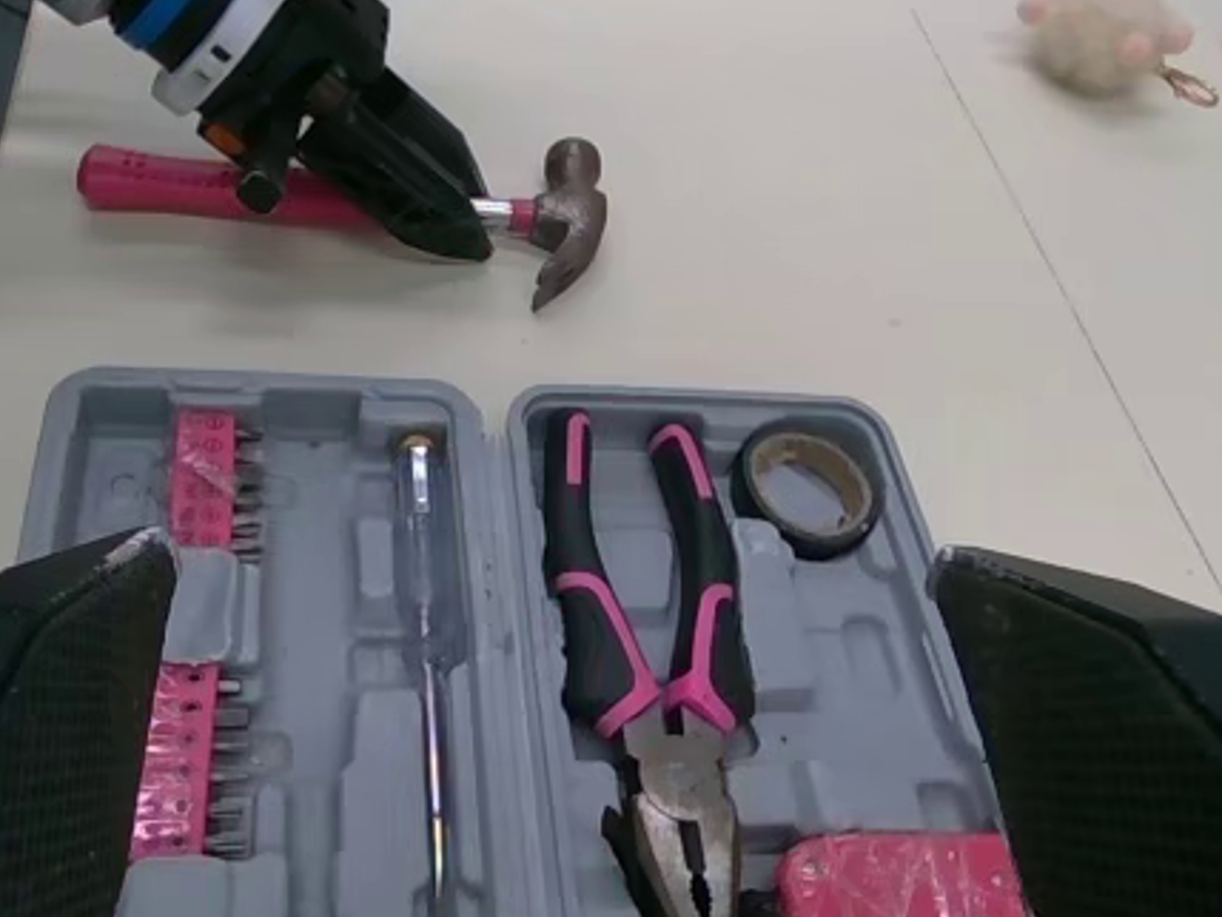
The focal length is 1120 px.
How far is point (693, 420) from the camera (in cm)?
33.2
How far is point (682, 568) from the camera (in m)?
0.310
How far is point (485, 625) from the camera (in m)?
0.276
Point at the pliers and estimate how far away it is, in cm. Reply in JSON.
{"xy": [676, 835], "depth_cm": 25.5}
